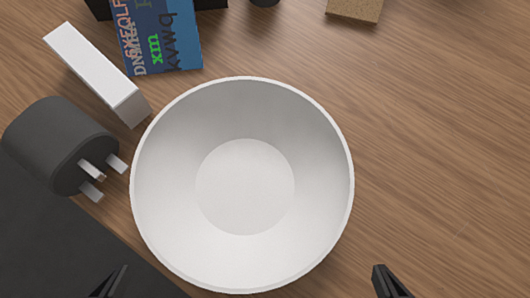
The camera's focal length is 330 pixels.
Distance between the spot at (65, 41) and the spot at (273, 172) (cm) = 16.0
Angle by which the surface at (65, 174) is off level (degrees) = 90
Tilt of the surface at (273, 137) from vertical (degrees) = 56
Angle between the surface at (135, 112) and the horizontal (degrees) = 90
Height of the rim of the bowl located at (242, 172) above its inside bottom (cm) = 2.8
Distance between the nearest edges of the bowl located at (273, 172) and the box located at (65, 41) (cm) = 2.2
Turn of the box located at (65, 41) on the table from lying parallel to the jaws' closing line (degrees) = 43
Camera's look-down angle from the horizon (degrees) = 70
